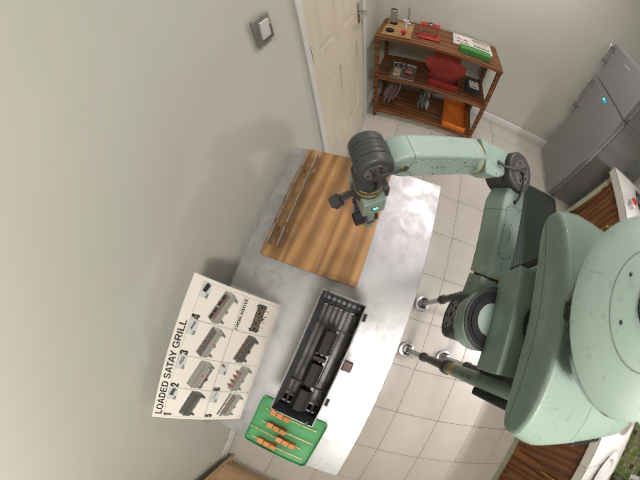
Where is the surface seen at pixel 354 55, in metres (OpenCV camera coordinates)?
(0.218, -1.166, 1.221)

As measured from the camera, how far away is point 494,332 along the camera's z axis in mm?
352

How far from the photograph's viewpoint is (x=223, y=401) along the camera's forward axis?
0.572 metres

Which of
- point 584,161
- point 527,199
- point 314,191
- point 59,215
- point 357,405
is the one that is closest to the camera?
point 59,215

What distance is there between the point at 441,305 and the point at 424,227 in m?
0.897

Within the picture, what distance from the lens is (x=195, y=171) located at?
1.643 feet

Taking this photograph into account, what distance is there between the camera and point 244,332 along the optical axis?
62.6 centimetres

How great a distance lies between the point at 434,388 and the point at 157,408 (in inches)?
58.22

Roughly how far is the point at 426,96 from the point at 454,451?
2.754 metres

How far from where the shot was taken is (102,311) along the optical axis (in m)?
0.332

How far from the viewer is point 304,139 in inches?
39.80

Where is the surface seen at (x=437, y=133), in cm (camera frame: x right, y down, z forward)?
(102.1, -92.5, 180.8)

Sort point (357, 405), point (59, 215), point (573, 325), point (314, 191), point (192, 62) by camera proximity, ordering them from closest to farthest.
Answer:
1. point (573, 325)
2. point (59, 215)
3. point (192, 62)
4. point (357, 405)
5. point (314, 191)

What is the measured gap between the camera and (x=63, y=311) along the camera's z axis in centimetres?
24.1

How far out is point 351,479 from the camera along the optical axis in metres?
1.060

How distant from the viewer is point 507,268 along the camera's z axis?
0.437 metres

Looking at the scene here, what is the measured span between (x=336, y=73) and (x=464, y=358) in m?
1.861

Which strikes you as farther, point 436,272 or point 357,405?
point 436,272

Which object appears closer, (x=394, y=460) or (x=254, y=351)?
(x=254, y=351)

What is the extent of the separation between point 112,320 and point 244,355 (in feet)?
1.255

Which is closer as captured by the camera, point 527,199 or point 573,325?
point 573,325

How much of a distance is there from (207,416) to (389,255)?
0.748 m

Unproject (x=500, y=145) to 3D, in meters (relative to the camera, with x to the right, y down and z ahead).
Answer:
(1.671, -0.875, 1.702)
